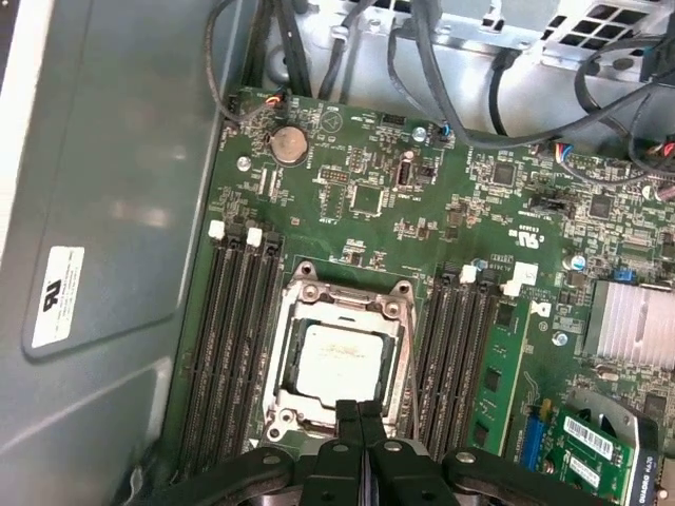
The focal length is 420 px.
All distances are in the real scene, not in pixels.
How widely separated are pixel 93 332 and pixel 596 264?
25.3cm

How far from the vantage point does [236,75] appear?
0.24m

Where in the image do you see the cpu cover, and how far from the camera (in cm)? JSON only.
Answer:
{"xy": [282, 357], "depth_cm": 23.4}

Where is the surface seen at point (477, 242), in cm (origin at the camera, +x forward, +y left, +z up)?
(23.7, -8.1, 0.8)

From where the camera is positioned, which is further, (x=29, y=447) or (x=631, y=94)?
(x=631, y=94)

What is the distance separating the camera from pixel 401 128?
237 millimetres

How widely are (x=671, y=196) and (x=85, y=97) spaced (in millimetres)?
288

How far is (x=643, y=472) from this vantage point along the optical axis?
16.6cm

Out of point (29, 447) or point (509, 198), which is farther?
point (509, 198)

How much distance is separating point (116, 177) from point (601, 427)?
0.23 meters

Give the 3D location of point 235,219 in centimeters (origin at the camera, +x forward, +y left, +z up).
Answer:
(23.7, 5.6, 2.1)

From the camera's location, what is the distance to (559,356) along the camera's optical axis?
236 mm

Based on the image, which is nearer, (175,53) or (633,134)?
(175,53)

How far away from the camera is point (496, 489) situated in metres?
0.10

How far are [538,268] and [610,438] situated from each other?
93 millimetres

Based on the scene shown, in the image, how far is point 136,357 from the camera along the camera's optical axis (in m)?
0.19

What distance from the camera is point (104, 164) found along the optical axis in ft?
0.45

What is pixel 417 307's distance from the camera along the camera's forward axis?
0.24 m
